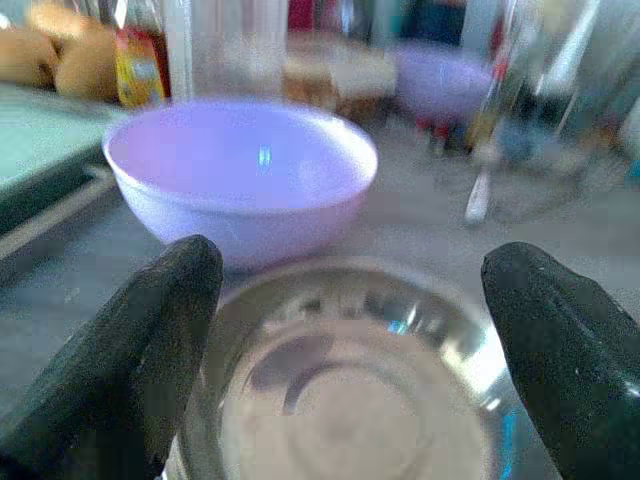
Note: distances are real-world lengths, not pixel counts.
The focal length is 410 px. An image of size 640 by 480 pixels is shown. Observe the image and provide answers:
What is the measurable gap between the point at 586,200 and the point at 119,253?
360 mm

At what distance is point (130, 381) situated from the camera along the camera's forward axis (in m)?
0.058

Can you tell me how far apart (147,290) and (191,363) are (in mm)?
19

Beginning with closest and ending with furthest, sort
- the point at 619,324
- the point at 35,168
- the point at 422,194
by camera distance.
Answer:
the point at 619,324, the point at 35,168, the point at 422,194

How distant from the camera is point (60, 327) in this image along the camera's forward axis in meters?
0.178

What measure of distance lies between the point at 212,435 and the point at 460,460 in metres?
0.087

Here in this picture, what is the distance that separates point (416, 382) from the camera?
0.537ft

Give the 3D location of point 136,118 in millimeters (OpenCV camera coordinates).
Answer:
(-104, -66, 230)

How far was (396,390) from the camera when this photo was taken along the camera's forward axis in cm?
16.1

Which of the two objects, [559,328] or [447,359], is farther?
[447,359]

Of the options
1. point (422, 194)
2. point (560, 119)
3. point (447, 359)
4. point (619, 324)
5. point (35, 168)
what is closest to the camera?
point (619, 324)

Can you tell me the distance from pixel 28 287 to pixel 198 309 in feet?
0.533

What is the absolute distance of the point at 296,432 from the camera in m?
0.144

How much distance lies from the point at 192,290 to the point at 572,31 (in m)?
0.577

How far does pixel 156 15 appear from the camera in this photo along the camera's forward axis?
0.279 meters

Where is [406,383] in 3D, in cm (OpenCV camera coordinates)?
(3.5, 6.0, 16.3)

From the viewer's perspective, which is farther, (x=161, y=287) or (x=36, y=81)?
(x=36, y=81)

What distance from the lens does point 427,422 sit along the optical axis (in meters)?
0.151

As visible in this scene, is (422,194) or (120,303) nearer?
(120,303)

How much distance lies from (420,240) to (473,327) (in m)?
0.097

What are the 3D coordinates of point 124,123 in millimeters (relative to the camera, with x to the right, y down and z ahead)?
(-107, -61, 222)

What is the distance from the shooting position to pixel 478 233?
11.14 inches

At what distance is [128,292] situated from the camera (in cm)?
6.8
